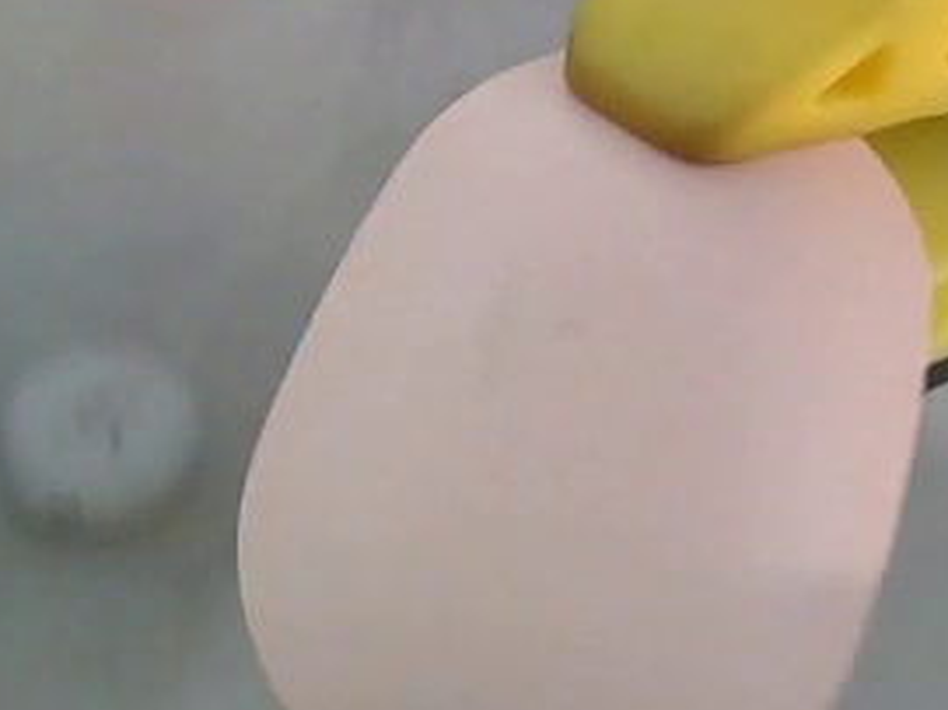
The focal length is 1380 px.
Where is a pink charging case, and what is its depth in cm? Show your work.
Pixel: (578, 494)
Endpoints: (279, 388), (888, 563)
Apparent size = sqrt((888 - 279)^2 + (563 - 388)^2) = 634 px
Actual size: about 3.9 cm
Depth = focal length * actual size / apparent size = 1380 * 3.9 / 634 = 8.5 cm
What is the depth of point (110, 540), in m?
0.34
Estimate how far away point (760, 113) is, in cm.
9.5
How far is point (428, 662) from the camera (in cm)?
7.8
